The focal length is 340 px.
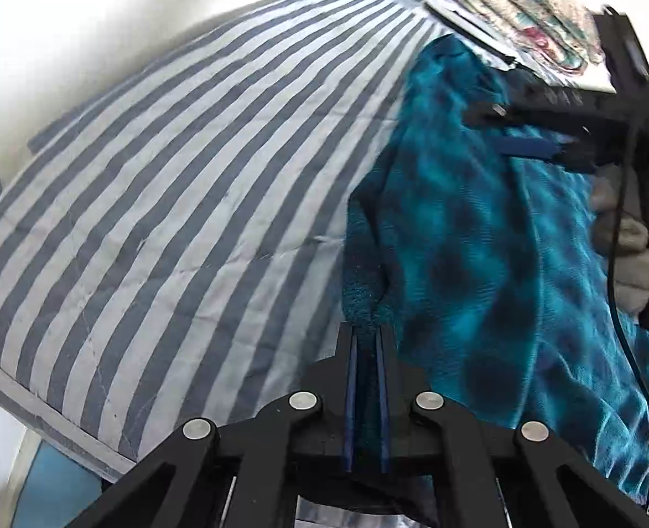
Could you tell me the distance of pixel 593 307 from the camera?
26.2cm

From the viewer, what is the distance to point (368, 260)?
7.02 inches

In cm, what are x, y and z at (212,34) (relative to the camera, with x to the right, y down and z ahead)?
(-11.1, -20.8, 25.0)

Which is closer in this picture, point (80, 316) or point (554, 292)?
point (80, 316)

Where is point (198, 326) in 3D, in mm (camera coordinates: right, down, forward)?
(-63, 31, 158)

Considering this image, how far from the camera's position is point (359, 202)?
21.4 cm

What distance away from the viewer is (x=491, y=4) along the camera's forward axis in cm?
81.7

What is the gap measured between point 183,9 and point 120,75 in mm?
85

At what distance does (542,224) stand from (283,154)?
0.259 meters

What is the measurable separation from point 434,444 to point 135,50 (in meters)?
0.321

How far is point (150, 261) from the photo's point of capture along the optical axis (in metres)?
0.163

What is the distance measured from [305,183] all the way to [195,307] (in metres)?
0.107

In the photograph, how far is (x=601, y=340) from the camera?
9.71 inches

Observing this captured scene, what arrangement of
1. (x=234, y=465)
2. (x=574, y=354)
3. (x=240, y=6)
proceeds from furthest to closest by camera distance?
1. (x=240, y=6)
2. (x=574, y=354)
3. (x=234, y=465)

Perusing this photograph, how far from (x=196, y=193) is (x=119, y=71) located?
0.499 feet

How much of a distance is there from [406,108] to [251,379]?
0.262 m

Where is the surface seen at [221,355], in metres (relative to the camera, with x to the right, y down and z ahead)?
(-0.051, 0.044, 0.155)

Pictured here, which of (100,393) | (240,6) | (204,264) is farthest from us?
(240,6)

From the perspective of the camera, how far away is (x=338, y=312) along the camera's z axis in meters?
0.186

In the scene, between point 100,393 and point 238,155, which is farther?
point 238,155

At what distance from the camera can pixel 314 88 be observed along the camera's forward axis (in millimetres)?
266

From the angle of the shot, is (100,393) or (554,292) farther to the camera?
(554,292)

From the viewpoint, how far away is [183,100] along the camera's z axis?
0.213 meters
